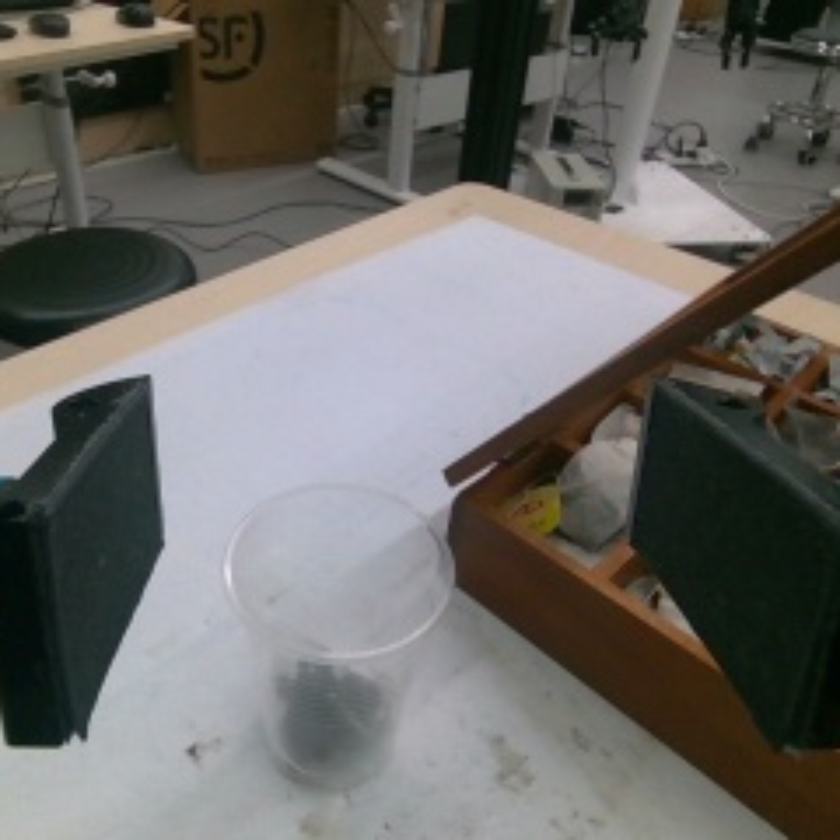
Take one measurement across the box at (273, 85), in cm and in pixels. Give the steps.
Physical size ~ 52.9 cm
Edge pixels: (176, 85), (334, 85)
Size in pixels = 334 - 176 = 158 px
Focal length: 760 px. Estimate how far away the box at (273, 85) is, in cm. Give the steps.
Distance from the camera = focal length * physical size / size in pixels = 760 * 52.9 / 158 = 254.5 cm
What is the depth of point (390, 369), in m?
0.49
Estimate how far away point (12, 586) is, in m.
0.07
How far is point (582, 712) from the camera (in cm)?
29.7
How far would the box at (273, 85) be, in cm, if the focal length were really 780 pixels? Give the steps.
Distance from the camera = focal length * physical size / size in pixels = 780 * 52.9 / 158 = 261.2 cm
